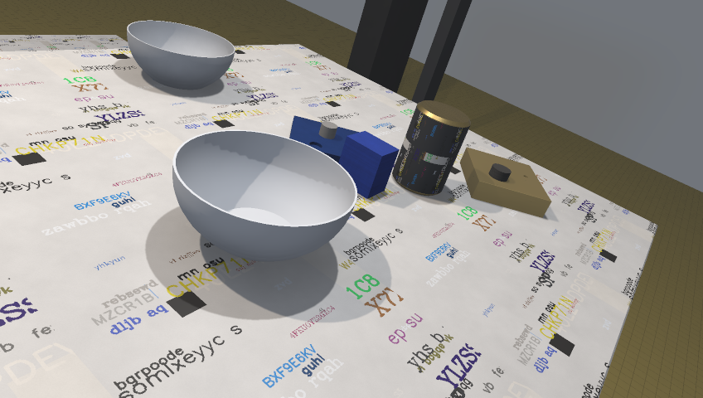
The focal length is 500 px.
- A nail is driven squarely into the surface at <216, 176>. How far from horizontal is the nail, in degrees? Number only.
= 36
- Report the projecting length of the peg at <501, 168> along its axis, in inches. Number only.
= 0.6
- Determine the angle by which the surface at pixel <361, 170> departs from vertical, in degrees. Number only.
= 0
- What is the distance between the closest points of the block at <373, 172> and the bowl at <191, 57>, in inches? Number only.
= 9.8
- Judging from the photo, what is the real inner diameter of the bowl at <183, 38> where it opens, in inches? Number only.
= 5.9
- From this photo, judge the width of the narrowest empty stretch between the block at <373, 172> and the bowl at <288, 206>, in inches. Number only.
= 3.7
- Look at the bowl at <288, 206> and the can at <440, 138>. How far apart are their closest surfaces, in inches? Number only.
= 6.6
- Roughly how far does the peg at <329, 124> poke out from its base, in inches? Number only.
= 0.7
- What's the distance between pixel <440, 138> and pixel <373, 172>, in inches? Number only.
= 3.9
